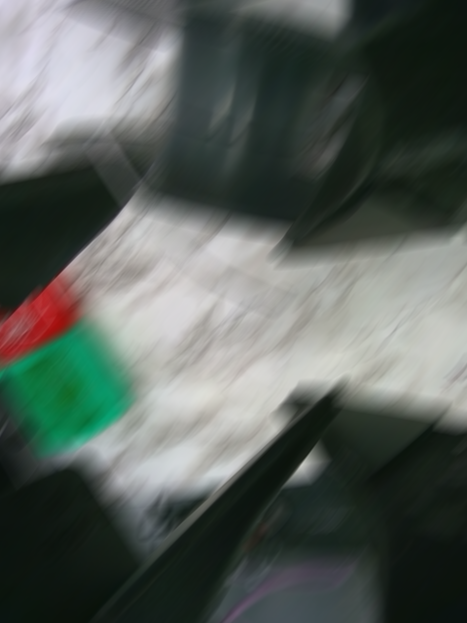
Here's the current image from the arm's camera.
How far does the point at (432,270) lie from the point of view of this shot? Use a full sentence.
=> In camera coordinates, the point at (432,270) has a depth of 0.303 m.
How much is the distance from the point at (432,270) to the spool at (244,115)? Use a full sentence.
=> From the point at (432,270) to the spool at (244,115) it is 0.207 m.
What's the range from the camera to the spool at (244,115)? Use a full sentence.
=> The picture puts the spool at (244,115) at a depth of 0.178 m.
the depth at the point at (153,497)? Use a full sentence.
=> The point at (153,497) appears at a camera distance of 0.575 m.
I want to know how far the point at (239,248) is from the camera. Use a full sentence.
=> The distance from the camera to the point at (239,248) comes out to 0.357 m.
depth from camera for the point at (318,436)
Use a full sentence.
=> Along the camera's viewing axis, the point at (318,436) is 0.093 m out.
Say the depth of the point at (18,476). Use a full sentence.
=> The distance from the camera to the point at (18,476) is 0.113 m.
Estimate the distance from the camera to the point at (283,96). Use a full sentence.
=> From the lens, the point at (283,96) is about 0.177 m away.
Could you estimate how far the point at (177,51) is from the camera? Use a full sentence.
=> The point at (177,51) lies at roughly 0.185 m from the camera.
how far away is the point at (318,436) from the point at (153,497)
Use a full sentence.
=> The segment joining the point at (153,497) and the point at (318,436) has a length of 0.564 m.
